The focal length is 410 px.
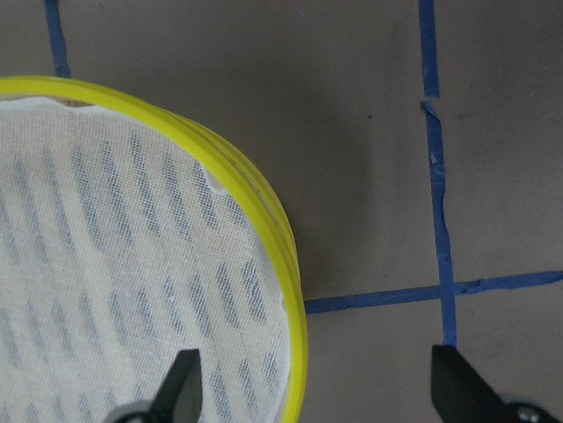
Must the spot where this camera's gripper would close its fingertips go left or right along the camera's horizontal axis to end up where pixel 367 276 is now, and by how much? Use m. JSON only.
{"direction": "right", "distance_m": 0.047}

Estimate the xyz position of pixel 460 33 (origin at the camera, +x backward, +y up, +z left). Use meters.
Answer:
(-0.266, 0.116, -0.115)

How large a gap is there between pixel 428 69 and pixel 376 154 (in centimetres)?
6.4

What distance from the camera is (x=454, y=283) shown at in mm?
288

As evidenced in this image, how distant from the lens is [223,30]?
265mm

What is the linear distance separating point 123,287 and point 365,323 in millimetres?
171

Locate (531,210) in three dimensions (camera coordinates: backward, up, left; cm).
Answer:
(-28.1, 0.1, -17.1)

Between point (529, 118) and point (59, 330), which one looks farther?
point (529, 118)

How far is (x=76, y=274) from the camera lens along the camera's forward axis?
0.642ft

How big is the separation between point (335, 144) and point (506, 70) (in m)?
0.122

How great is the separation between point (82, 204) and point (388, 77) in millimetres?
200

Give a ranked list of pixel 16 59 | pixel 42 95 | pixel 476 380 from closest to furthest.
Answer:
pixel 476 380, pixel 42 95, pixel 16 59

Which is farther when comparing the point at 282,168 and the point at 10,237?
the point at 282,168

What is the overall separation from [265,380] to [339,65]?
7.72 inches

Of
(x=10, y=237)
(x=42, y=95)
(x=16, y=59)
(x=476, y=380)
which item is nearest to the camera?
(x=476, y=380)

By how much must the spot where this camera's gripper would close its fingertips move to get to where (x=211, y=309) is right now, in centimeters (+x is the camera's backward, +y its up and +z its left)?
(-3.8, 1.0, 4.7)

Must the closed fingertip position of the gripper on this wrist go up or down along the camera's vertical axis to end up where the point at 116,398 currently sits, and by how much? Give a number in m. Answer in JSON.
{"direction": "down", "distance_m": 0.036}

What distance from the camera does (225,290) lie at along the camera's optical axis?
197 mm

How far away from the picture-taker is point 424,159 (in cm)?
27.7

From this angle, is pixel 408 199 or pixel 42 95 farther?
pixel 408 199

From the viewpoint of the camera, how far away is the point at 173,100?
27.1 centimetres

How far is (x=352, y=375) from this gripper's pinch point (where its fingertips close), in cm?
15.5

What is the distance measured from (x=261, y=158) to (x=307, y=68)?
66 millimetres

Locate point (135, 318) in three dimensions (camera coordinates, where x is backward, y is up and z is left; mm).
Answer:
(-200, -52, 72)

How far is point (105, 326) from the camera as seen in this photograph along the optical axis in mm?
200

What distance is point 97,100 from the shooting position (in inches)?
6.29

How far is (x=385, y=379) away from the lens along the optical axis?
0.298 metres
